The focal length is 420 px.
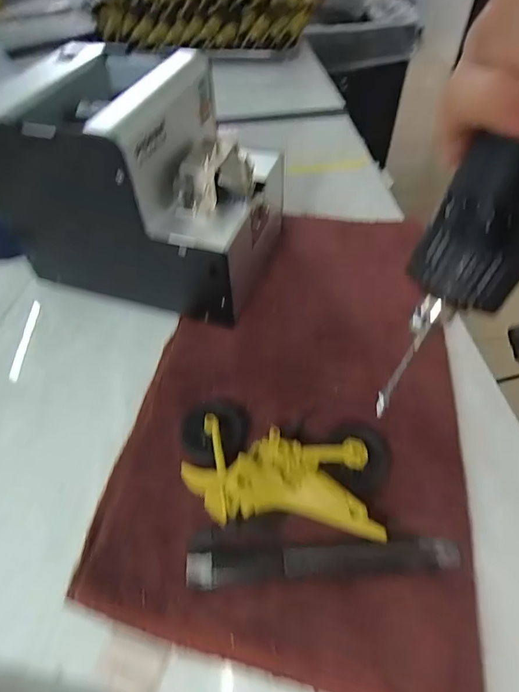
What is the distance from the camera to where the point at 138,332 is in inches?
12.55

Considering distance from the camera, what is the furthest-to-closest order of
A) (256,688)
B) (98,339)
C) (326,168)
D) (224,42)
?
(224,42), (326,168), (98,339), (256,688)

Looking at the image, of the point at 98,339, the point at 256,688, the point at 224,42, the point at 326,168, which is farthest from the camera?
the point at 224,42

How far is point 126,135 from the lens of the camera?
224 mm

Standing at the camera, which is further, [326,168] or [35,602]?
[326,168]

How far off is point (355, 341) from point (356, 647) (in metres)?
0.18

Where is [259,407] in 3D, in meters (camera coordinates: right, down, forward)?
(0.000, 0.039, 0.269)

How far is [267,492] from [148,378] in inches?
5.01

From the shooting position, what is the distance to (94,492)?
252 mm

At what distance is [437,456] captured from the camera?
248 millimetres

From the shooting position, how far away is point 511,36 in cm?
10.9

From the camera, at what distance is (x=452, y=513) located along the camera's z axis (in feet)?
0.76

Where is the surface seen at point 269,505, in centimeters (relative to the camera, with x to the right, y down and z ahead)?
(0.5, 8.4, 22.5)

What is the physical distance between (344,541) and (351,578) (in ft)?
0.06

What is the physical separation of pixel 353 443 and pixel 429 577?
0.234ft

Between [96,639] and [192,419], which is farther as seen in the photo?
[192,419]

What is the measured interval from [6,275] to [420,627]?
0.37 metres

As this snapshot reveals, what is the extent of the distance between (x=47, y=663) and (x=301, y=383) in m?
0.19

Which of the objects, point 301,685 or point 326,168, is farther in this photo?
point 326,168

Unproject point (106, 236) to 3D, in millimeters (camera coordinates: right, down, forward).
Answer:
(-130, -93, 345)

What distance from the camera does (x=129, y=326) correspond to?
1.053ft

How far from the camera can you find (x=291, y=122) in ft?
1.73

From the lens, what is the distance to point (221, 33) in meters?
0.62
